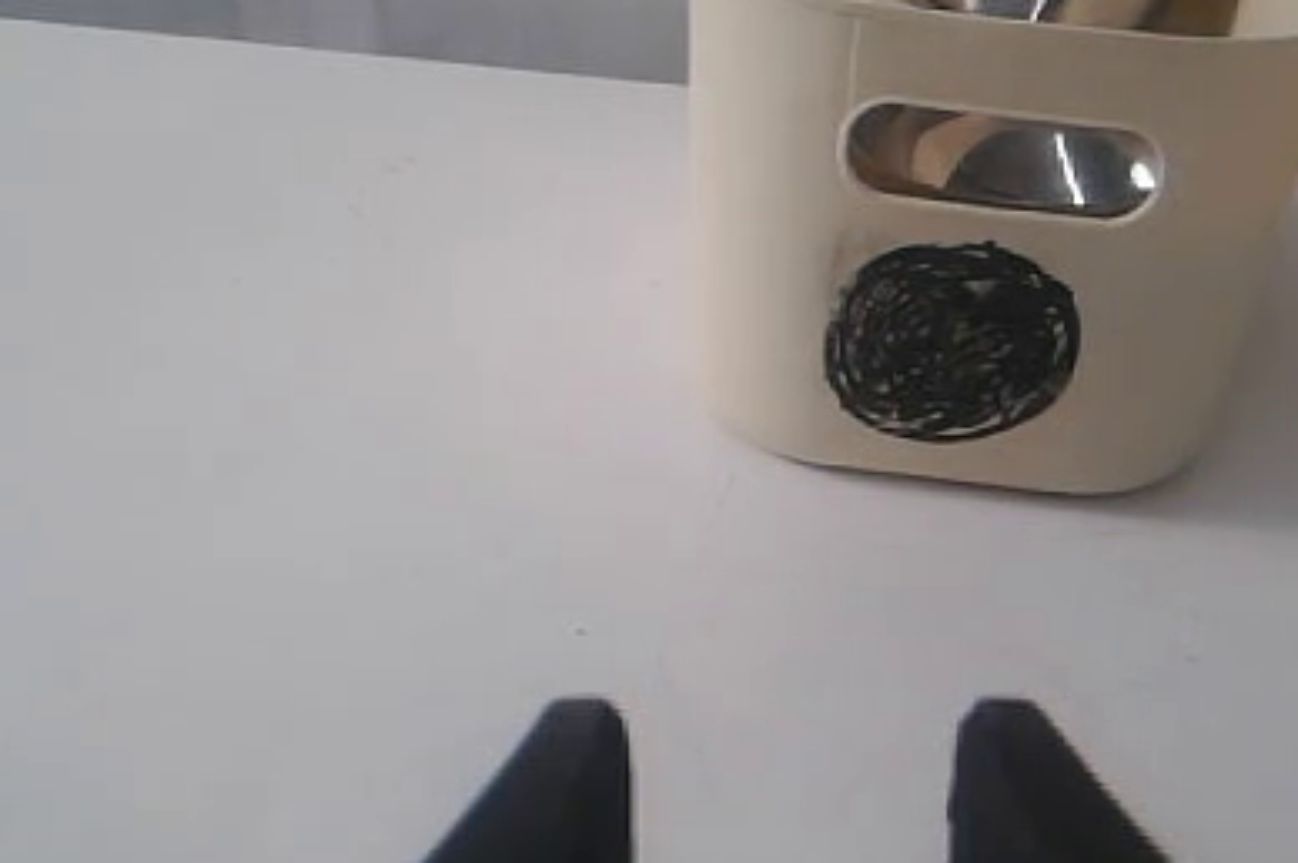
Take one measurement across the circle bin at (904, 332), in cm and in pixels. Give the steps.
Real size ≈ 15.7 cm
Opposite edges: (692, 107), (1297, 176)
Size in the image = √((1297 − 692)² + (176 − 107)²) = 609 px
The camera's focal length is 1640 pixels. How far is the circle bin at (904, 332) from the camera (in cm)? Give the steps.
Distance = focal length × real size ÷ size in the image = 1640 × 15.7 ÷ 609 = 42.3 cm
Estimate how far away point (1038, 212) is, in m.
0.414
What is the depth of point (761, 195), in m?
0.426
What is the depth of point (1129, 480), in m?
0.469
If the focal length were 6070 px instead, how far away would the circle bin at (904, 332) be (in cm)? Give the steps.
Distance = focal length × real size ÷ size in the image = 6070 × 15.7 ÷ 609 = 156.5 cm
